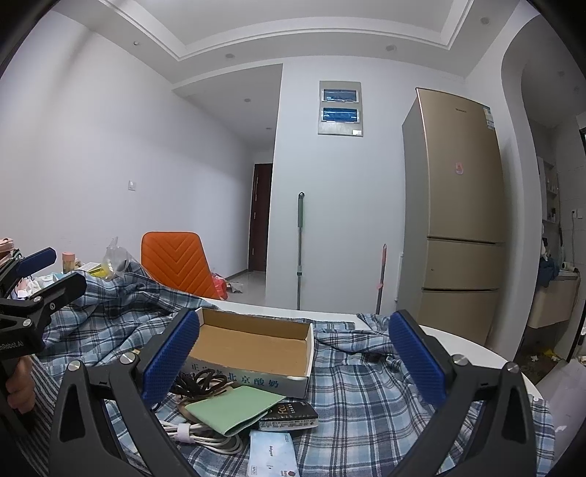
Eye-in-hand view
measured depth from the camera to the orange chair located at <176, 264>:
99.7 cm
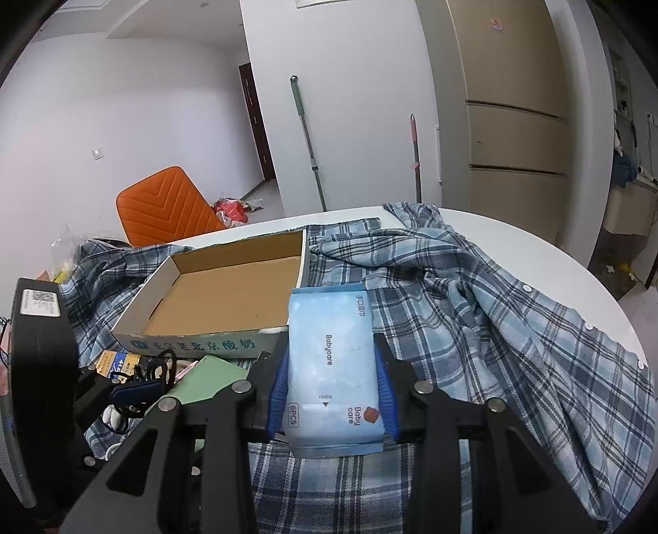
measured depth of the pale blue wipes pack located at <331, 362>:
10.3 cm
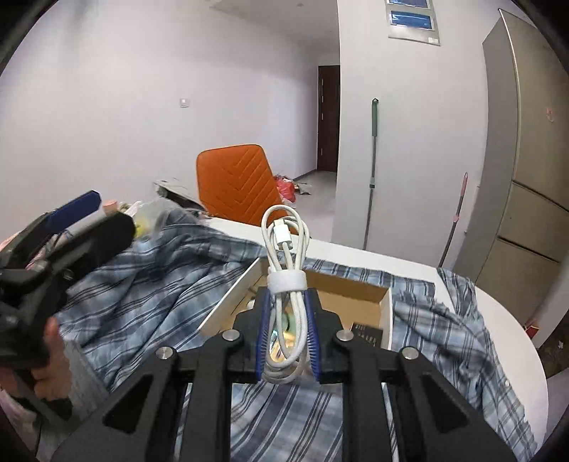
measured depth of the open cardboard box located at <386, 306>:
30.4 cm
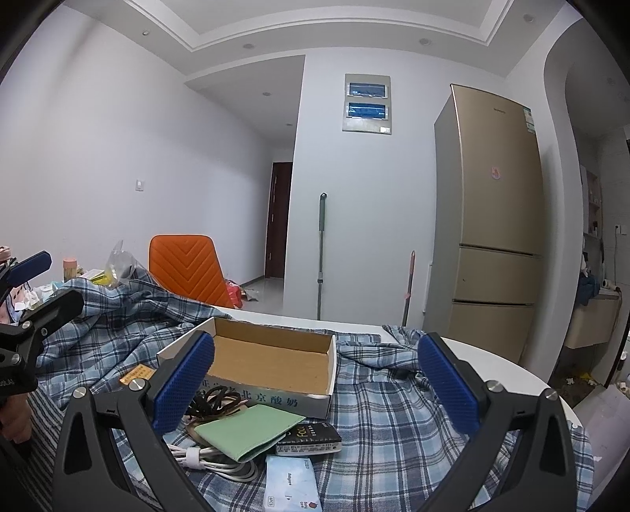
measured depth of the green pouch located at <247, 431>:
18.6 cm
